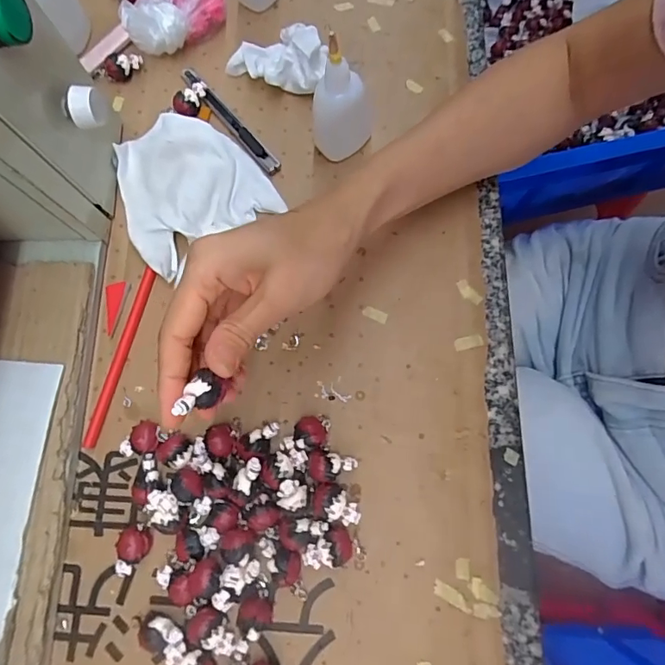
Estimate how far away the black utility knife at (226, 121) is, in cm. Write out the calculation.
Edges: (183, 72), (277, 173)
Actual size across the line of sight ≈ 10.6 cm
Size in the image = sqrt((277 - 183)^2 + (173 - 72)^2) = 138 px
Focal length ≈ 490 px
Distance from the camera = focal length * actual size / size in the image = 490 * 10.6 / 138 = 37.6 cm
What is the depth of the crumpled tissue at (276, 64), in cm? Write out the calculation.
Edges: (229, 59), (326, 59)
Actual size across the line of sight ≈ 7.4 cm
Size in the image = 326 - 229 = 97 px
Distance from the camera = focal length * actual size / size in the image = 490 * 7.4 / 97 = 37.4 cm
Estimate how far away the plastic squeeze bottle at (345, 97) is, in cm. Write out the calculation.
Edges: (333, 33), (333, 162)
Actual size across the line of sight ≈ 8.7 cm
Size in the image = 162 - 33 = 129 px
Distance from the camera = focal length * actual size / size in the image = 490 * 8.7 / 129 = 33.0 cm
